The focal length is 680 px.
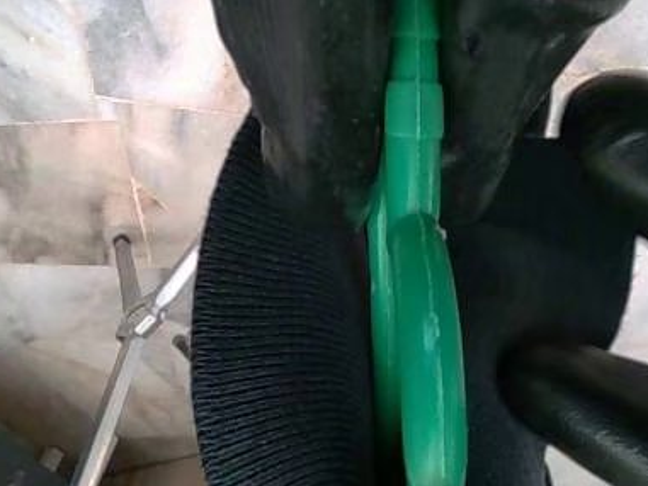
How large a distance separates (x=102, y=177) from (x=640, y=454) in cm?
111.1

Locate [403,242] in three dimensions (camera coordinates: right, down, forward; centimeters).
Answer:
(0.8, 0.0, 6.7)

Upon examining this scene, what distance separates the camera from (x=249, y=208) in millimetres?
89

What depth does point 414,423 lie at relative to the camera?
0.223 feet

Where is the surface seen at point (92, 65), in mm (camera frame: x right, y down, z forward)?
(-330, -253, 987)

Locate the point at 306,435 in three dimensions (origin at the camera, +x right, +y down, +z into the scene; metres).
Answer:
(-0.002, 0.023, 0.078)

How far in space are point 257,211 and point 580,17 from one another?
4.5 cm

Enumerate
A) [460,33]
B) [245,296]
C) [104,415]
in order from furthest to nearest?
1. [104,415]
2. [245,296]
3. [460,33]

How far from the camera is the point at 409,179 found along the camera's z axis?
6.6cm

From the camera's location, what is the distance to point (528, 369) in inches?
4.22

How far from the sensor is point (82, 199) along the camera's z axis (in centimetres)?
116.2

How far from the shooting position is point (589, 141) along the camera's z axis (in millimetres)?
92

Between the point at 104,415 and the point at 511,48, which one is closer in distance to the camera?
the point at 511,48

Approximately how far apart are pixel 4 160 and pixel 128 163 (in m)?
0.227

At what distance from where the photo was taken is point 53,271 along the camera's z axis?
51.12 inches

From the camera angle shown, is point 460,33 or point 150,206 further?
point 150,206

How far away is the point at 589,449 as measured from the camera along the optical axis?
0.099m

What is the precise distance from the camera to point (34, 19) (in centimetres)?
95.9

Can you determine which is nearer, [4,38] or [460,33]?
[460,33]

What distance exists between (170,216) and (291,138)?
1.103 m

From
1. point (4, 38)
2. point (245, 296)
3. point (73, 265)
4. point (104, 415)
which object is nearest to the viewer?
point (245, 296)

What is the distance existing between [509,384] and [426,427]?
4.6 cm

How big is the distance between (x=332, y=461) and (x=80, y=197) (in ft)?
3.810
